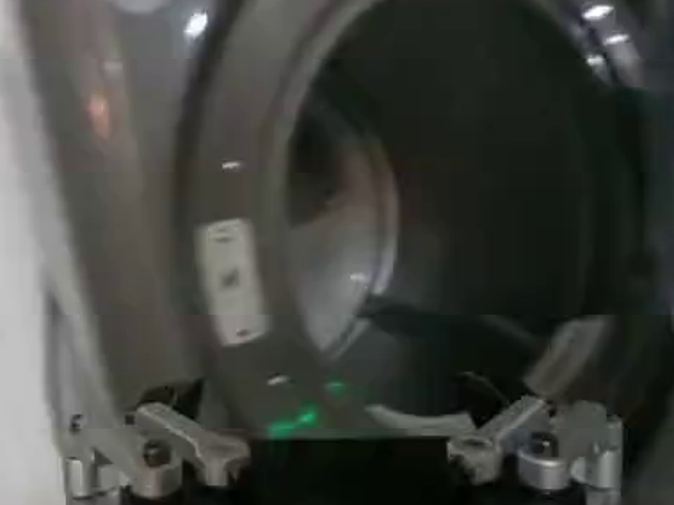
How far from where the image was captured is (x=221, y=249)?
424mm

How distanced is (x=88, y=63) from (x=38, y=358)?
0.869m

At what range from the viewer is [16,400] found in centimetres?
106.3

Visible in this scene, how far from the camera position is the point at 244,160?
426 mm

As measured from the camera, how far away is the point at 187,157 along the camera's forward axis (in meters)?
0.410

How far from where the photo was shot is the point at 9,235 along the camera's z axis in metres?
1.070

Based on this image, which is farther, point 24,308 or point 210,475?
point 24,308

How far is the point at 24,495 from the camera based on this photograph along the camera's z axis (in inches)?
41.79

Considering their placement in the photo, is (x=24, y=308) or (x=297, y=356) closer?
(x=297, y=356)

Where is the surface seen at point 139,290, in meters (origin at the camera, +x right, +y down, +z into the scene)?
(-0.142, 0.028, 0.415)

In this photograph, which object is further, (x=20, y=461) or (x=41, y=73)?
(x=20, y=461)

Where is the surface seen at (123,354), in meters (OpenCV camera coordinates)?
(-0.155, 0.074, 0.417)

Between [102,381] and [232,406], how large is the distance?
0.316ft

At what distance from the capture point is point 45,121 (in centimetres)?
40.1

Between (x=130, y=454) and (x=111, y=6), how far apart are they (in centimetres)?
33.8

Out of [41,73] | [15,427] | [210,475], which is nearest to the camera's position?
[210,475]

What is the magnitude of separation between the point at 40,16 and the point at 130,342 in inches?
9.17

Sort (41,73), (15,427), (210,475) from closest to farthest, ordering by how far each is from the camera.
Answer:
(210,475) → (41,73) → (15,427)

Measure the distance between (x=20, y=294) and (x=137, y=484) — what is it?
3.609ft

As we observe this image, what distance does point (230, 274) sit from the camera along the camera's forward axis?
1.399ft

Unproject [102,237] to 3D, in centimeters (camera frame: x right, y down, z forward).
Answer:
(-16.7, -1.1, 40.9)

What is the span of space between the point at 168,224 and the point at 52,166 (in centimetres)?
9.2

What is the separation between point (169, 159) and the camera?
406 millimetres
